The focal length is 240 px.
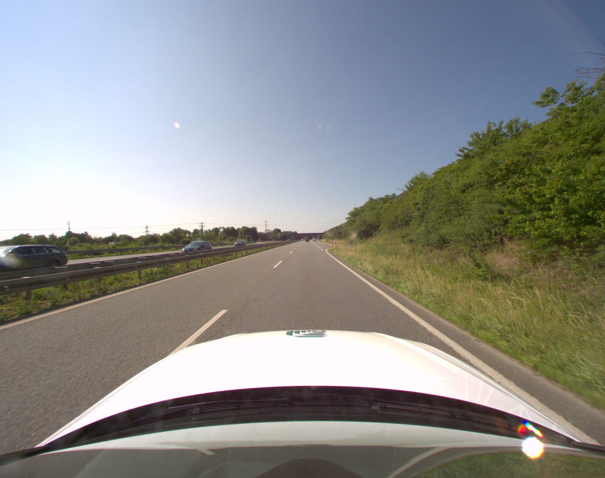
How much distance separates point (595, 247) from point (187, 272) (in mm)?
13946

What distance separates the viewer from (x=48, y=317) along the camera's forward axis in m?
5.02

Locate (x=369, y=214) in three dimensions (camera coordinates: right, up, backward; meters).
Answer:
(9.95, 3.59, -36.24)

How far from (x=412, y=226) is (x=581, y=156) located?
34.8 feet

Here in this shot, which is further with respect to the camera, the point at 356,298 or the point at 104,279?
the point at 104,279

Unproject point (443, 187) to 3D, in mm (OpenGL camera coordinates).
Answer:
(7680, 2760, -13307)

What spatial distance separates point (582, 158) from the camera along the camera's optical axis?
690 cm

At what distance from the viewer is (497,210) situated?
31.5ft

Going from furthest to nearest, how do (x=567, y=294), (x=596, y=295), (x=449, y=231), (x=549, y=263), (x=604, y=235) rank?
(x=449, y=231) → (x=549, y=263) → (x=604, y=235) → (x=567, y=294) → (x=596, y=295)

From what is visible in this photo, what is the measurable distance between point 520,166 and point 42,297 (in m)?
16.0

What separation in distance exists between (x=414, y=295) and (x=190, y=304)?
17.9 feet

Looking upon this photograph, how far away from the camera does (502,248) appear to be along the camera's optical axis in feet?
28.8

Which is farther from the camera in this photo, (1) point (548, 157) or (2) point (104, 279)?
(2) point (104, 279)

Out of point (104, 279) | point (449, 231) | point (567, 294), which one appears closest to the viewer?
point (567, 294)

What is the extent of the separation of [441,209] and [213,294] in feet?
37.5

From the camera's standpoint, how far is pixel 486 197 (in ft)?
32.5

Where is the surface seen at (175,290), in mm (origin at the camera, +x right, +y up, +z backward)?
(-3904, -1547, -7533)

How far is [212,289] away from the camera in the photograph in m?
7.53

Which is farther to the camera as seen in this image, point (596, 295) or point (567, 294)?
point (567, 294)

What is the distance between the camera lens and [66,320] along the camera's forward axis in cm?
479

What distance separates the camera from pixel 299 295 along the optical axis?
662 cm

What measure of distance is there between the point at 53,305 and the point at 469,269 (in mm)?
11211

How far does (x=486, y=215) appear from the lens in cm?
932
